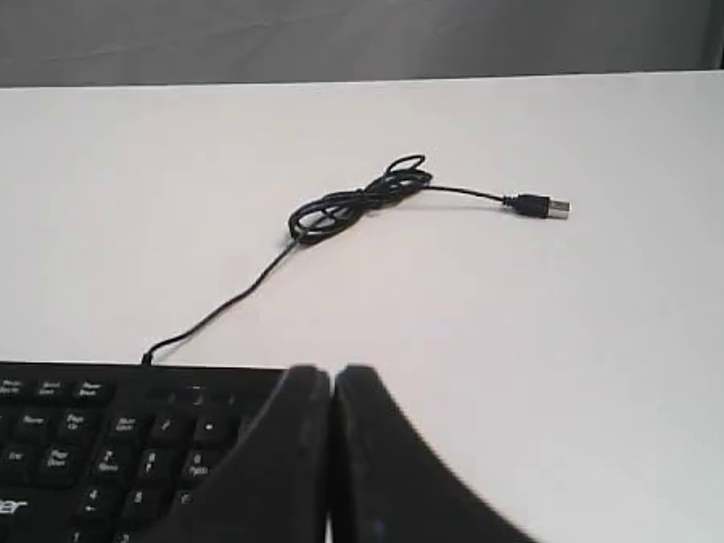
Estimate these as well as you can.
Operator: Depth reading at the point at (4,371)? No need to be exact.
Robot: ~0.38 m
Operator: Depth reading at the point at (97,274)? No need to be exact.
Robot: ~0.48 m
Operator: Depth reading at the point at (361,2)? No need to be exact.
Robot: ~1.16 m
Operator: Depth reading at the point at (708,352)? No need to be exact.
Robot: ~0.41 m
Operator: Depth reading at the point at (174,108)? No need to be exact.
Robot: ~0.67 m
